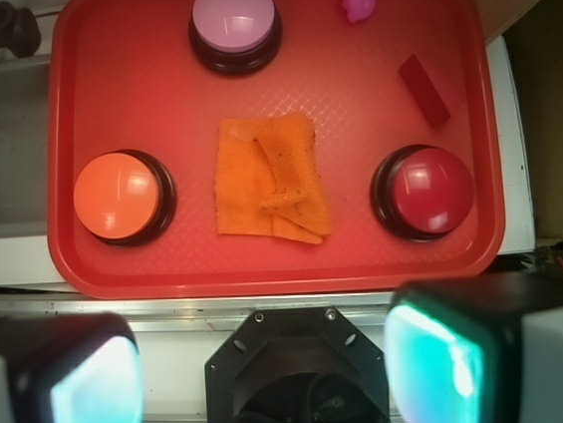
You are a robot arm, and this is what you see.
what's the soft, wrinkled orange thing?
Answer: a folded cloth
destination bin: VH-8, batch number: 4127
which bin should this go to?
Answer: it should go to bin VH-8.
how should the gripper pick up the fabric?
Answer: pinch a raised fold and lift gently
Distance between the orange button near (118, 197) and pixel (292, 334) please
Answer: 18.0 centimetres
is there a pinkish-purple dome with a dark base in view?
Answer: yes, there is
